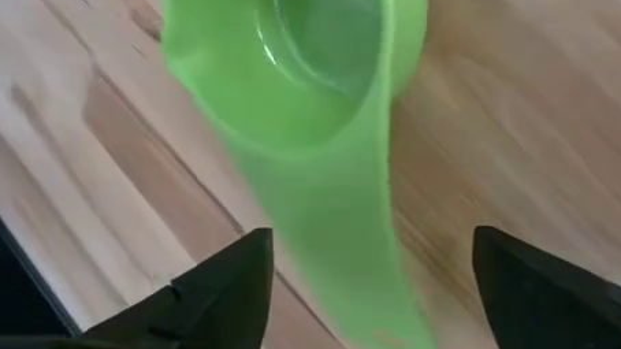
Depth estimate for pixel (536,133), please.
A) 4.0in
B) 14.0in
C) 6.1in
D) 9.2in
Answer:
A
Is pixel (550,282) in excess of 5in from the lens?
A) Yes
B) No
Answer:
B
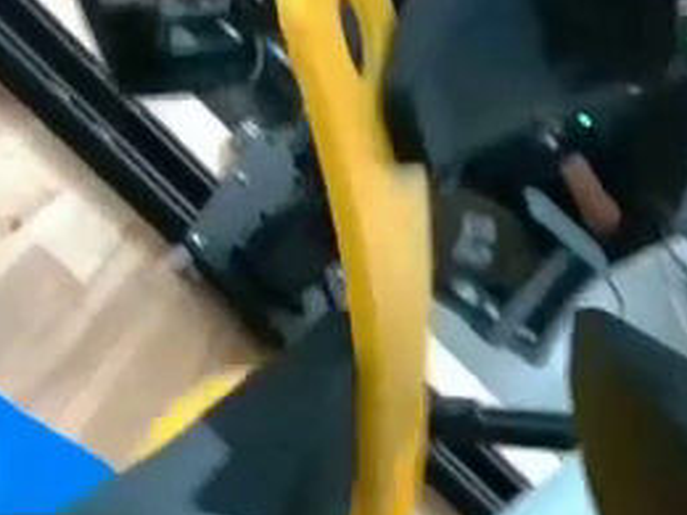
Depth estimate for pixel (376,365), please.
A) 2.2in
B) 3.7in
C) 0.8in
D) 1.3in
Answer:
B
Is pixel (268,320) in excess of 60in from the lens?
A) No
B) Yes
Answer:
A
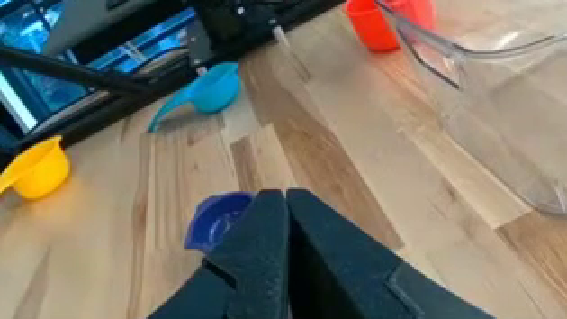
Depth estimate for pixel (522,193), please.
A) 13.4in
B) 6.4in
Answer:
A
Is pixel (299,152) in excess of 30in from the lens?
A) No
B) Yes
Answer:
A
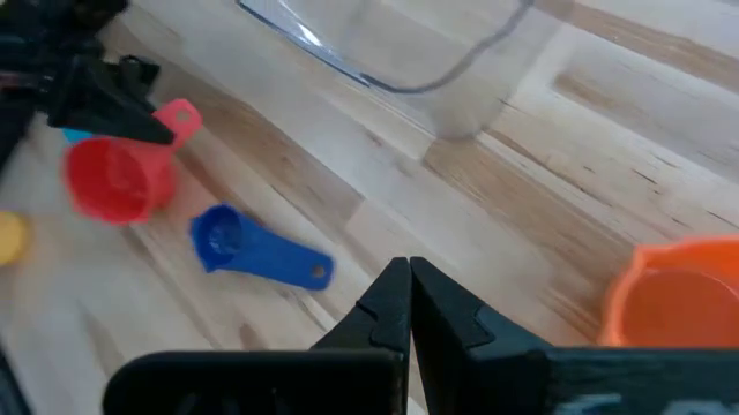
Depth estimate for pixel (237,309), please.
A) 5.8in
B) 12.6in
C) 27.1in
Answer:
B
Is pixel (155,144) in excess of 20in from the lens?
A) Yes
B) No
Answer:
B
